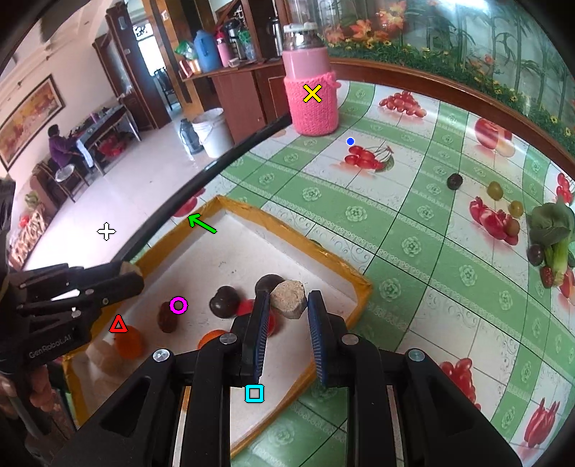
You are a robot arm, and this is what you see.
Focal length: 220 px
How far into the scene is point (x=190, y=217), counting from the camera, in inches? 9
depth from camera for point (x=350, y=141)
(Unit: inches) 12
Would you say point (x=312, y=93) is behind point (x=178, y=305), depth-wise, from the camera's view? yes
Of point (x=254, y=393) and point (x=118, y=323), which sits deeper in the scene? point (x=118, y=323)
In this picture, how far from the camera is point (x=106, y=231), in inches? 61
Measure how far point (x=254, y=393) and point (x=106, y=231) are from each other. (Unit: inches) 85
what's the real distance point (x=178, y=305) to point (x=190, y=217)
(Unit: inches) 4
